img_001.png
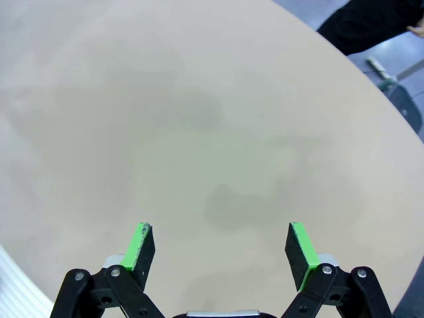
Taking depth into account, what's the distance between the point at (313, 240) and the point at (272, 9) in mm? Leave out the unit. 359
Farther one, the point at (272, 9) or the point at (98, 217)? point at (272, 9)
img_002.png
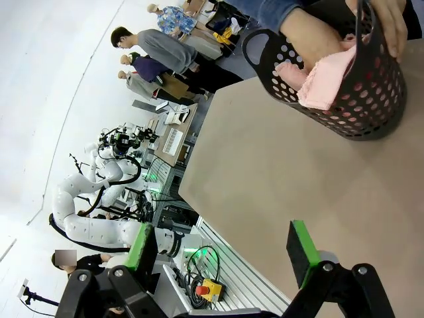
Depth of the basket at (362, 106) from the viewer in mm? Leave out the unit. 283
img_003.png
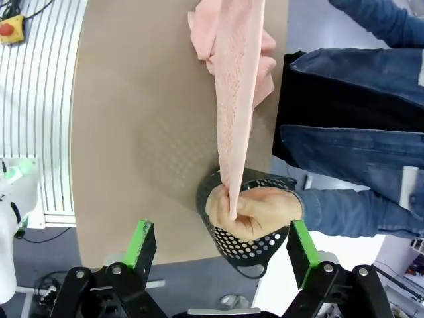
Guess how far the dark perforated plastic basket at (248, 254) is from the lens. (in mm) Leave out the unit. 599
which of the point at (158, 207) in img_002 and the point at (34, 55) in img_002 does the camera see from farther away point at (34, 55) in img_002
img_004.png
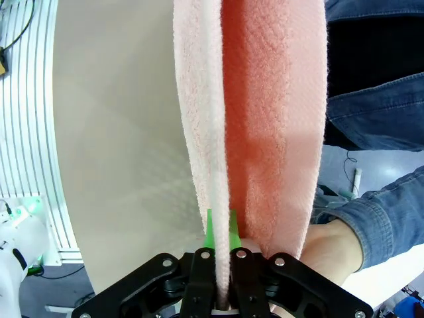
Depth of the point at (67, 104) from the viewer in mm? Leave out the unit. 420
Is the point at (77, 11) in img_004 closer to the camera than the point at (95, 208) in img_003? yep
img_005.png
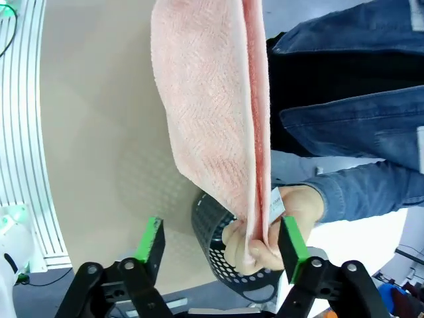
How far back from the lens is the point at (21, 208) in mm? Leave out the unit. 558
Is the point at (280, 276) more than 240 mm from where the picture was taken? yep
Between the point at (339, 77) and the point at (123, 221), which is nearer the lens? point at (339, 77)
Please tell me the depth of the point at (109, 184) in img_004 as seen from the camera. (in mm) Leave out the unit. 478
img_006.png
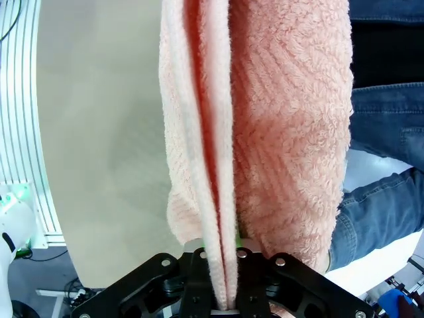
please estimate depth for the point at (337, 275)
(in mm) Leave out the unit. 893
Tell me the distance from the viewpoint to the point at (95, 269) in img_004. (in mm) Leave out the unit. 511
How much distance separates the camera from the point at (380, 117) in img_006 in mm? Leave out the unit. 368
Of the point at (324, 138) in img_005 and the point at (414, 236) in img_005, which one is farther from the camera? point at (414, 236) in img_005
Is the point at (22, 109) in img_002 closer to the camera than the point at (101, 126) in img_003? nope
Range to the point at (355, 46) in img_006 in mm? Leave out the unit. 360
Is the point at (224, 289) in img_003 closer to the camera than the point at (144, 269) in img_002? nope
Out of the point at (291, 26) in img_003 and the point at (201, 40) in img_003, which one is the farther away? point at (291, 26) in img_003
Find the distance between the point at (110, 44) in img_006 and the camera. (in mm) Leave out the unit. 438
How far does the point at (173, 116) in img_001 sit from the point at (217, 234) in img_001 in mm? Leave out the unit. 155
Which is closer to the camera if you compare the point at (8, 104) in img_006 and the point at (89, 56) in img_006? point at (89, 56) in img_006
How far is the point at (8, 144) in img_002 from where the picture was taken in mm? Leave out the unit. 2833
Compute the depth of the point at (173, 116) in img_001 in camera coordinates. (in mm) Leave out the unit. 294
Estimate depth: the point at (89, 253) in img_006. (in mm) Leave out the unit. 559
